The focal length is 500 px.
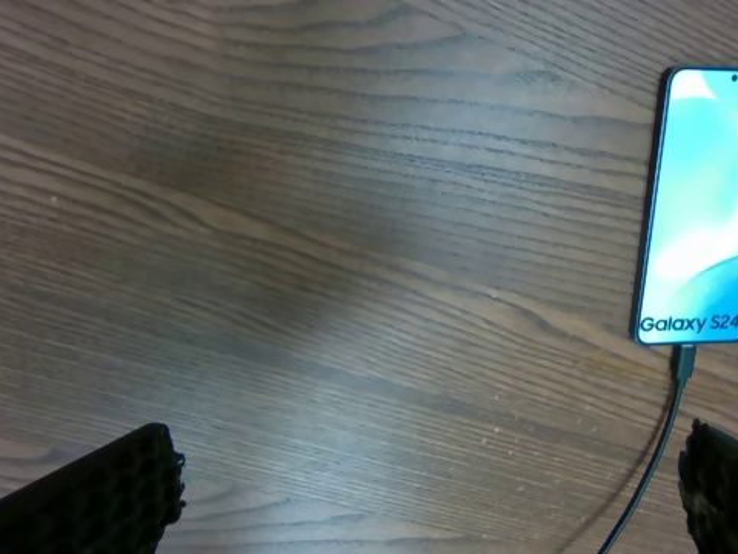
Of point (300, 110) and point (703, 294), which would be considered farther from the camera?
point (703, 294)

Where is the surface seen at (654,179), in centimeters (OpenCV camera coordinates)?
(15.9, -5.4, 26.3)

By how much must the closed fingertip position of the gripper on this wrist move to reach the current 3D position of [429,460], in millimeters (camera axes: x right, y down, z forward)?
(30, 81, 214)

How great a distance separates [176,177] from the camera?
26.1cm

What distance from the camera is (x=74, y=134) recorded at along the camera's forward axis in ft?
0.837

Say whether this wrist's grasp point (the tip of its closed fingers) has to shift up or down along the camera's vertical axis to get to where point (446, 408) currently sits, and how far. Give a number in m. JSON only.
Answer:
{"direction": "down", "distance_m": 0.046}

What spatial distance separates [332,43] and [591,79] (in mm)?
136

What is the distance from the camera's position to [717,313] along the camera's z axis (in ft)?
0.922

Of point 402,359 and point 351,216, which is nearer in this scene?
point 351,216

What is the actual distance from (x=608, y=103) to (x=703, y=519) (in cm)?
23.7

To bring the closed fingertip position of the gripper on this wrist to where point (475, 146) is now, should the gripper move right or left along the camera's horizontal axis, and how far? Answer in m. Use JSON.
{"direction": "right", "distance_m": 0.049}

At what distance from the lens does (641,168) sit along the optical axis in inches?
10.50

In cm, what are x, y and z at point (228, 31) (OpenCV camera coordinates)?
(-6.7, -11.7, 24.5)

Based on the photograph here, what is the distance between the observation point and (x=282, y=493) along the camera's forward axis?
1.020 feet

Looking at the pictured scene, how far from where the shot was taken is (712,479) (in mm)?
73

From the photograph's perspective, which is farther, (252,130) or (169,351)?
(169,351)

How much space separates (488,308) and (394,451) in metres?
0.106

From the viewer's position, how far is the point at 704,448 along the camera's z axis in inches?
3.02

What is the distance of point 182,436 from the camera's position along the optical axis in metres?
0.299

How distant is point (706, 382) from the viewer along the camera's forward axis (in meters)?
0.303

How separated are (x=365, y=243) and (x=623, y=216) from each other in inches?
5.85

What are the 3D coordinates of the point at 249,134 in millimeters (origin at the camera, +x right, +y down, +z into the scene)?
(-59, -71, 257)

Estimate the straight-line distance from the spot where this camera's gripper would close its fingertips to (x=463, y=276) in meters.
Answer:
0.193

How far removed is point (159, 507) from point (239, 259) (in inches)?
7.42

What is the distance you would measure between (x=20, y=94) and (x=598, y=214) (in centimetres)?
29.9
